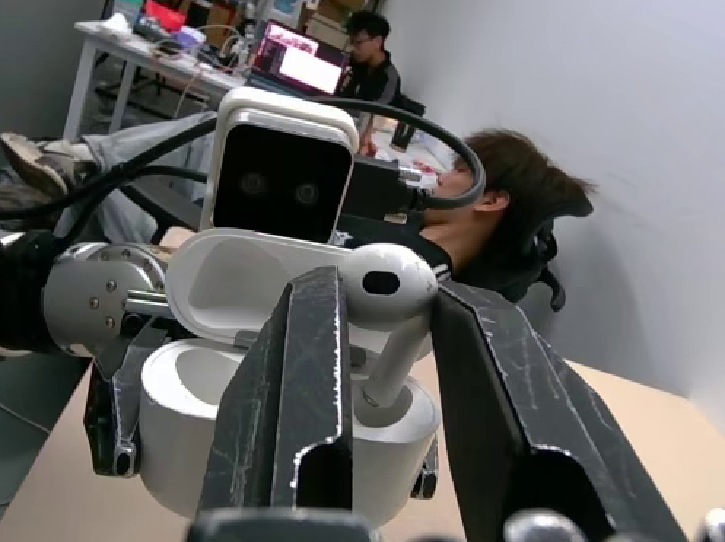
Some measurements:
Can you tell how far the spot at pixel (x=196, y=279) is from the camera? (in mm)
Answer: 137 mm
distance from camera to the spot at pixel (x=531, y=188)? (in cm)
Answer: 99.1 cm
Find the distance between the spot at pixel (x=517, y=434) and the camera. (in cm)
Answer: 6.2 cm
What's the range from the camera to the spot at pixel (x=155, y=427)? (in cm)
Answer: 11.2 cm
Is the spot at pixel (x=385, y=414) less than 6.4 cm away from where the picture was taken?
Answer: no
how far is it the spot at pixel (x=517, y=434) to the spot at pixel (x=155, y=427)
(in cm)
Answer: 7.7 cm
